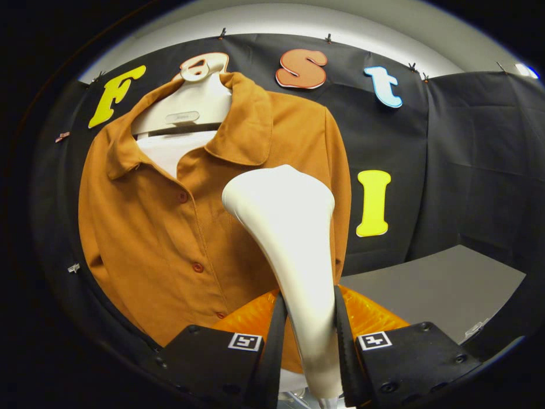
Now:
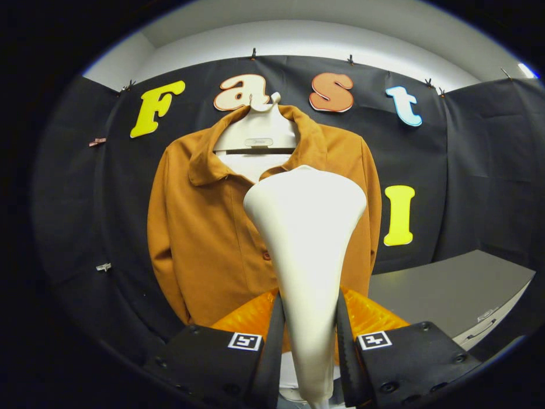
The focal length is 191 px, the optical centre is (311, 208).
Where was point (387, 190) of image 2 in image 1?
[360, 175]
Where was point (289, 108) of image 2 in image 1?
[232, 75]
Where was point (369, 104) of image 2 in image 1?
[344, 82]
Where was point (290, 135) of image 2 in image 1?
[224, 106]
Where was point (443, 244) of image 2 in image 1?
[420, 235]
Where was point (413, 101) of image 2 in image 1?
[393, 82]
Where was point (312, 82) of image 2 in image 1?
[281, 58]
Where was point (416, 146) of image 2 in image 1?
[393, 129]
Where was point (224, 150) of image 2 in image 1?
[146, 132]
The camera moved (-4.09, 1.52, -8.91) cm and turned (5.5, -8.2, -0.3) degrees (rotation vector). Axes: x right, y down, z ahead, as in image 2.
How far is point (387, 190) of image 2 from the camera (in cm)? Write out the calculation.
In image 1: (360, 175)
Lens distortion: too large to triangulate
Estimated depth ≈ 81.4 cm
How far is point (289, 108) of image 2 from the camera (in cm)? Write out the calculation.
In image 1: (232, 75)
Lens distortion: too large to triangulate
Estimated depth ≈ 31.6 cm
